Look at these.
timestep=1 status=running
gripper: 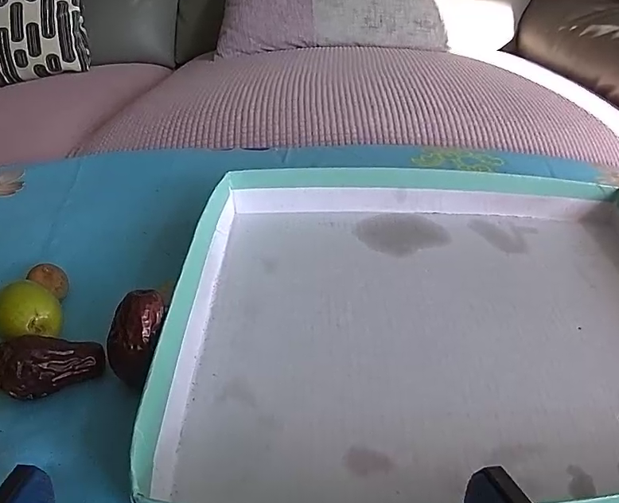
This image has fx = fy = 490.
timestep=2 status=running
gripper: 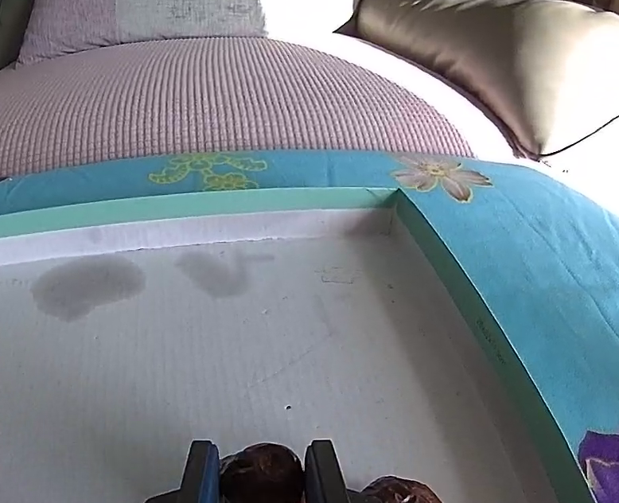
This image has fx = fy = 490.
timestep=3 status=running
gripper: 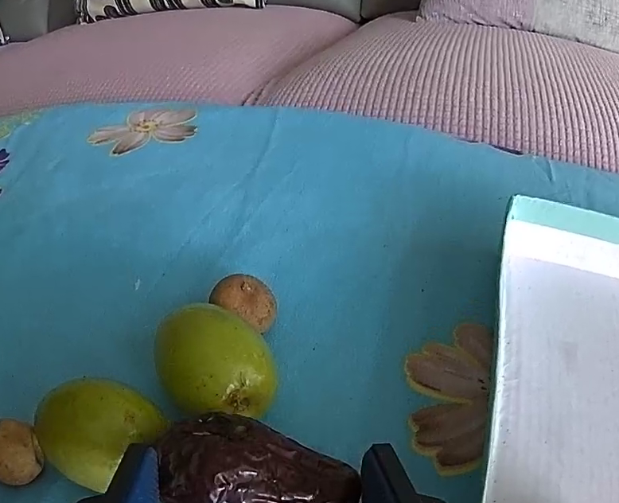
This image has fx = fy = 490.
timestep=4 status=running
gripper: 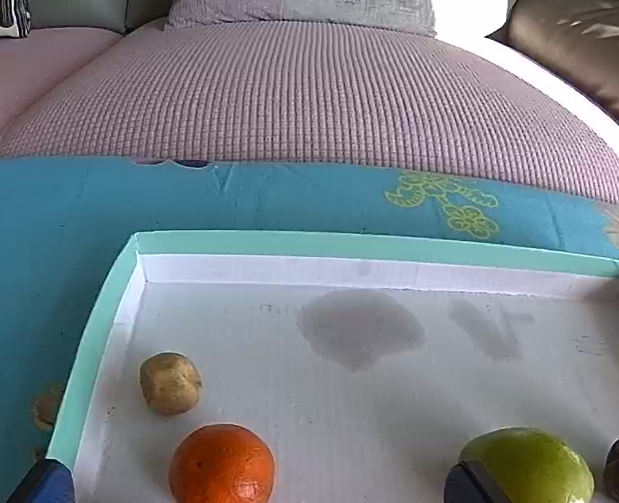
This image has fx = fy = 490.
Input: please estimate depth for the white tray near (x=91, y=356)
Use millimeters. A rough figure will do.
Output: About 176 mm.
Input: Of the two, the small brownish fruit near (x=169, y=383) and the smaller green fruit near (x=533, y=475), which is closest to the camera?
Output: The closer one is the smaller green fruit.
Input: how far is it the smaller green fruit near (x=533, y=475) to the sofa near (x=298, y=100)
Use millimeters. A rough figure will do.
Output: That's roughly 363 mm.
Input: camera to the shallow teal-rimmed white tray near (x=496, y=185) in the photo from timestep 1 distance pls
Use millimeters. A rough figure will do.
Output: Estimated at 318 mm.
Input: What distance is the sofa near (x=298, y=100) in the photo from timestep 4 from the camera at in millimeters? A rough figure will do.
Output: The camera is 425 mm from the sofa near (x=298, y=100) in the photo from timestep 4.
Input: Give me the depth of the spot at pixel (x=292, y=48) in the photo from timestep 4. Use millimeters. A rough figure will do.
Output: 533 mm.
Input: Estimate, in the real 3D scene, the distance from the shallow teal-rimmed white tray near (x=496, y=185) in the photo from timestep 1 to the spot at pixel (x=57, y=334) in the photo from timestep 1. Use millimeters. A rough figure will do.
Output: Approximately 290 mm.
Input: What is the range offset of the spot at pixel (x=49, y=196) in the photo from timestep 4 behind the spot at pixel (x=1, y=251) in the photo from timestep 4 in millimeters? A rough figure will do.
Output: About 42 mm.
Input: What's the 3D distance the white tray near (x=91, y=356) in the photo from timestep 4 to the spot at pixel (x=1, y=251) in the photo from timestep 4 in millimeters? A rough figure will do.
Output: Close to 133 mm.
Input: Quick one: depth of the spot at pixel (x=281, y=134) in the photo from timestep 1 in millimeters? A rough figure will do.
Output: Approximately 488 mm.
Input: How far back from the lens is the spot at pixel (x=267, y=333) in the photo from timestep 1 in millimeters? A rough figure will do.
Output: Around 234 mm.
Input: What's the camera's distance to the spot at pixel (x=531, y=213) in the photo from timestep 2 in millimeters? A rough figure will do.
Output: That's 339 mm.
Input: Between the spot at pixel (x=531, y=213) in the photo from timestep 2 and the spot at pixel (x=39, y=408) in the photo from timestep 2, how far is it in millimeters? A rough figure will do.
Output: They're about 337 mm apart.
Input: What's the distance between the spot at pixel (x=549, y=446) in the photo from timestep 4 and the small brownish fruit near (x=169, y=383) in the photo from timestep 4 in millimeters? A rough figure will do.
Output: Somewhere around 142 mm.
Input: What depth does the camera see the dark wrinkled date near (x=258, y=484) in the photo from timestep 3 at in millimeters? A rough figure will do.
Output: Looks like 108 mm.
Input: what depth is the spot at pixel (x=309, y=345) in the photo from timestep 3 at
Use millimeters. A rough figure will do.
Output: It's about 187 mm away.
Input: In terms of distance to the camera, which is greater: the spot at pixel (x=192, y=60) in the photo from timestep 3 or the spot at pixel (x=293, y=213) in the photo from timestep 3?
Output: The spot at pixel (x=192, y=60) in the photo from timestep 3 is farther.
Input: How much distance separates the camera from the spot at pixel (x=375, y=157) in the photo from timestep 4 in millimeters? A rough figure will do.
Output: That's 385 mm.
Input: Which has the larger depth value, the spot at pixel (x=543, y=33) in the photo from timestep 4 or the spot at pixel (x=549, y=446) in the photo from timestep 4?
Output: That would be the spot at pixel (x=543, y=33) in the photo from timestep 4.
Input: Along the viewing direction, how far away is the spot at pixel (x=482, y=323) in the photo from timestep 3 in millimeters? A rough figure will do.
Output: Approximately 194 mm.
